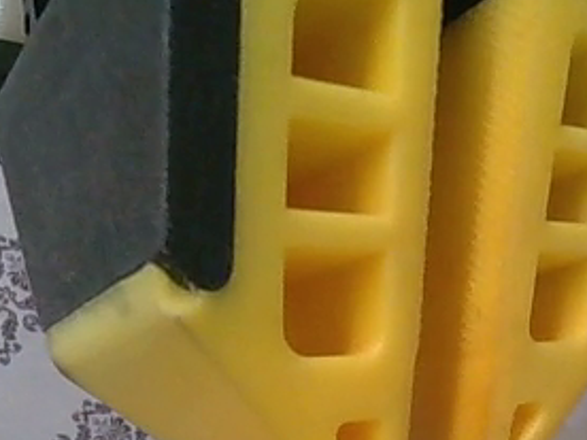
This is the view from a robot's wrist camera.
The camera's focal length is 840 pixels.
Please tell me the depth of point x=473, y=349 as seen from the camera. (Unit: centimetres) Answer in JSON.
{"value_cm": 8.5}
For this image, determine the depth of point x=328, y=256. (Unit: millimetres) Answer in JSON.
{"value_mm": 75}
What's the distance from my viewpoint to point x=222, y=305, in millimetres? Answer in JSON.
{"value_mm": 68}
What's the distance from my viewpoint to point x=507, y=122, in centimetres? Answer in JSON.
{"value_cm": 8.4}
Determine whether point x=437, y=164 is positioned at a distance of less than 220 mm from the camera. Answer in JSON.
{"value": true}
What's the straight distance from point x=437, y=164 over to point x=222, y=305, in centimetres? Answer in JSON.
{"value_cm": 3.4}
